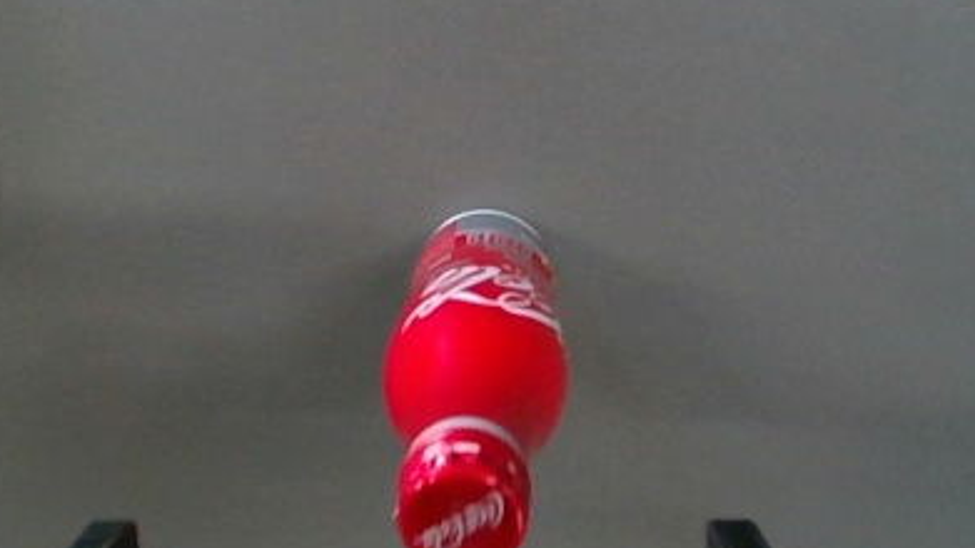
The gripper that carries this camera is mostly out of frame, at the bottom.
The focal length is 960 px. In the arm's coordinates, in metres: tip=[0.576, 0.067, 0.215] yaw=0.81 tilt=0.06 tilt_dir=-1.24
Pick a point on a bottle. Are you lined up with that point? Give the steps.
Bottle: pixel (472, 404)
Where the gripper would land: (440, 383)
Gap right in the picture ≈ 0.008 m
Gap up in the picture ≈ -0.004 m
Picture right, in the arm's axes = (cos(yaw), sin(yaw)) = (cos(0.81), sin(0.81)) = (0.689, 0.724)
Picture up, in the arm's axes = (-sin(yaw), cos(yaw)) = (-0.724, 0.689)
Move = gap right · picture right + gap up · picture up = 0.008 · (0.689, 0.724) + (-0.004) · (-0.724, 0.689) = (0.008, 0.003) m
Target = tip + move = (0.576, 0.067) + (0.008, 0.003) = (0.584, 0.070) m
Length of the move = √(0.008² + 0.003²) = 0.009 m
Lined up (within 0.02 m)? 0.009 < 0.02, so yes
